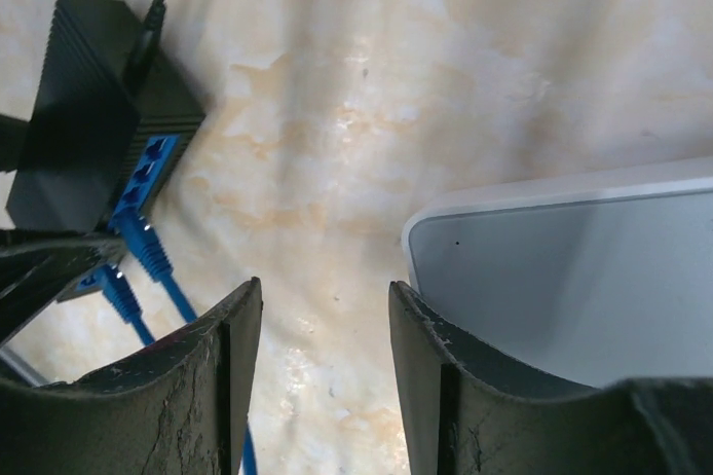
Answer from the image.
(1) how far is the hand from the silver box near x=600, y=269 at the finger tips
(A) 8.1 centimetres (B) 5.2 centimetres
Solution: A
